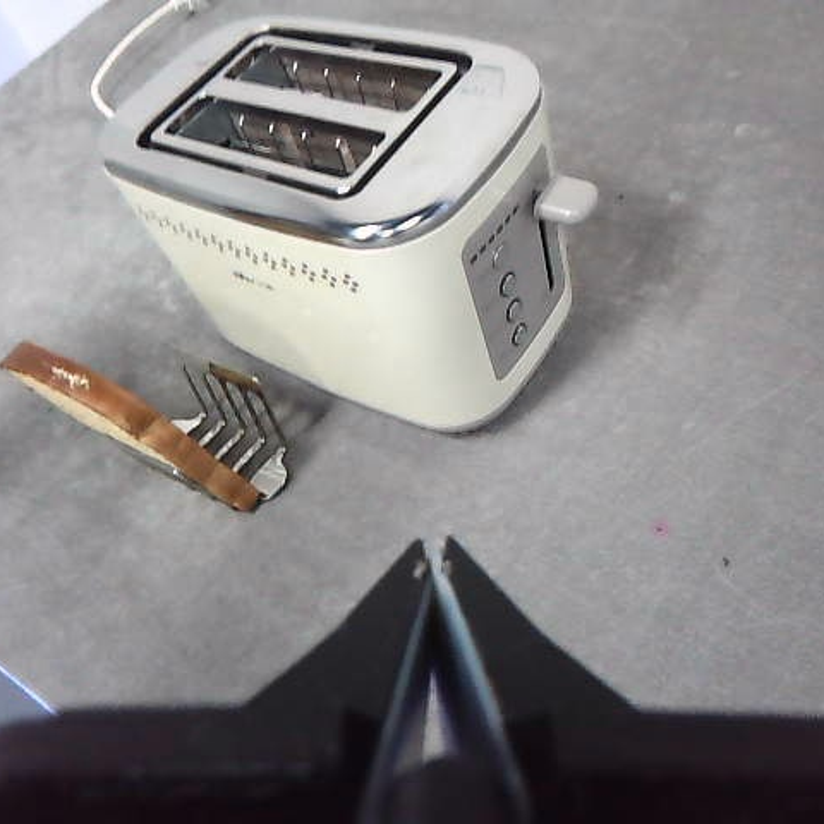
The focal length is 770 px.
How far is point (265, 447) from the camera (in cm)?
51.7
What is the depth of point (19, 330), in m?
0.651
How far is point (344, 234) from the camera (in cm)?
35.5
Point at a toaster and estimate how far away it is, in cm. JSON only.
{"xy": [369, 224], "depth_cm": 34.8}
